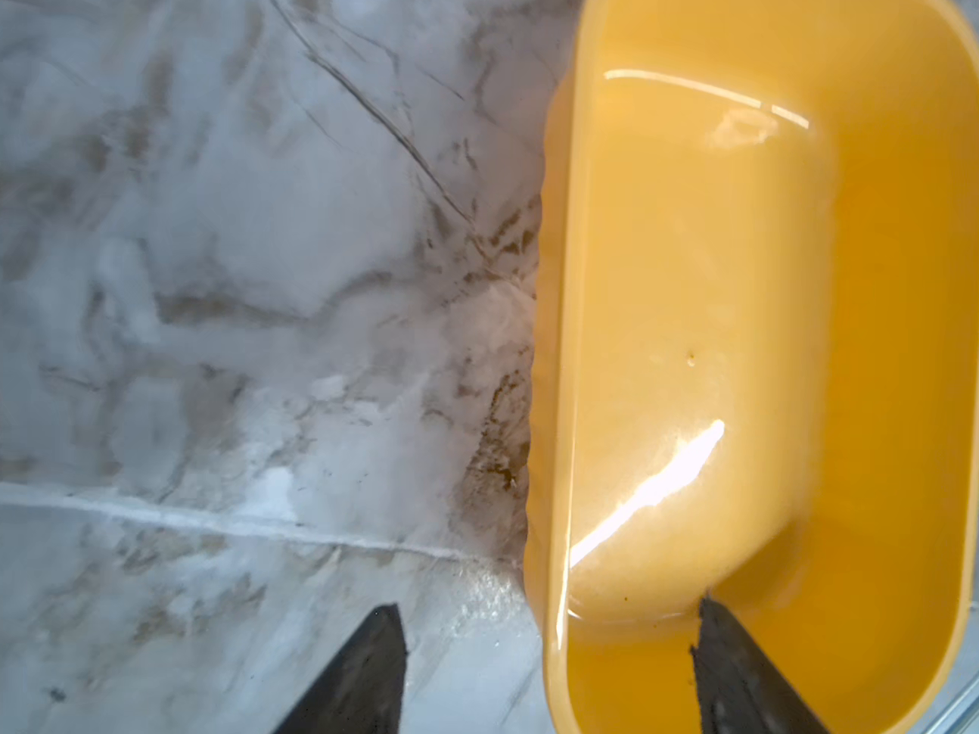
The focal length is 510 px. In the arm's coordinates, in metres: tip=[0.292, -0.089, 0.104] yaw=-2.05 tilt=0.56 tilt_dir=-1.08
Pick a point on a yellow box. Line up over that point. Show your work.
Yellow box: at (777, 260)
Going straight down, the gripper lands at: (464, 487)
Error right in the image ≈ 0.135 m
Error up in the image ≈ 0.081 m
Image right, in the arm's axes = (cos(yaw), sin(yaw)) = (cos(-2.05), sin(-2.05)) = (-0.461, -0.887)
Image up, in the arm's axes = (-sin(yaw), cos(yaw)) = (0.887, -0.461)
Move = error right · image right + error up · image up = 0.135 · (-0.461, -0.887) + 0.081 · (0.887, -0.461) = (0.010, -0.157) m
Goal = tip + move = (0.292, -0.089) + (0.010, -0.157) = (0.302, -0.246) m
Length of the move = √(0.010² + (-0.157)²) = 0.157 m
Lined up to begin with (within 0.02 m)? 0.157 ≥ 0.02, so no
